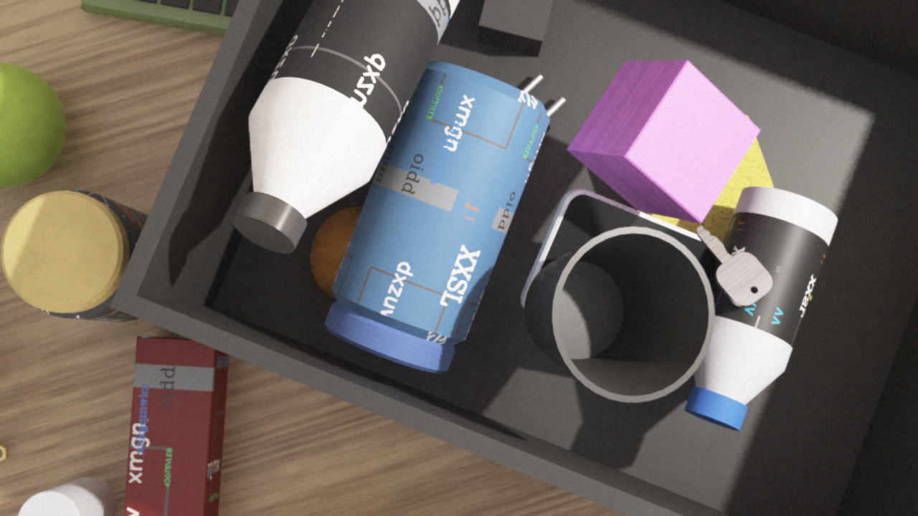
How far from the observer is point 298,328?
68.8 centimetres

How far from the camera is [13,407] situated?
2.253 feet

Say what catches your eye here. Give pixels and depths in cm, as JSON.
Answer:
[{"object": "bottle", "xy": [772, 319], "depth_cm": 59.6}, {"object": "cup", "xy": [624, 314], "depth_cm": 61.7}]

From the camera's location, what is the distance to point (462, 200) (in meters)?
0.56

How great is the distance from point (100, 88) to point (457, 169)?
261 millimetres

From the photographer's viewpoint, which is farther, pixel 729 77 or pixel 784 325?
pixel 729 77

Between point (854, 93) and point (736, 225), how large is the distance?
145mm

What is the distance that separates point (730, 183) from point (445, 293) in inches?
7.70

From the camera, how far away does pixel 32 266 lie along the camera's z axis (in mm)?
578

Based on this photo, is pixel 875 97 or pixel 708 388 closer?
pixel 708 388

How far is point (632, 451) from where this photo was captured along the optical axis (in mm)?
683

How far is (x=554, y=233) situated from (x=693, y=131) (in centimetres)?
9.3

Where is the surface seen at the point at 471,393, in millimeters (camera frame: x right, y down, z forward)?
(7, 79, 686)

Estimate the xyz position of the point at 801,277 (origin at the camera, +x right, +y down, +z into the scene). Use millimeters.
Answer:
(176, 10, 602)

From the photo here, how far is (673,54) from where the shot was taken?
0.70 meters

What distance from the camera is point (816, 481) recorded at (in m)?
0.68

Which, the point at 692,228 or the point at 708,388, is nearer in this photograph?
the point at 708,388

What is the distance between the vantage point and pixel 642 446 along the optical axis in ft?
2.24
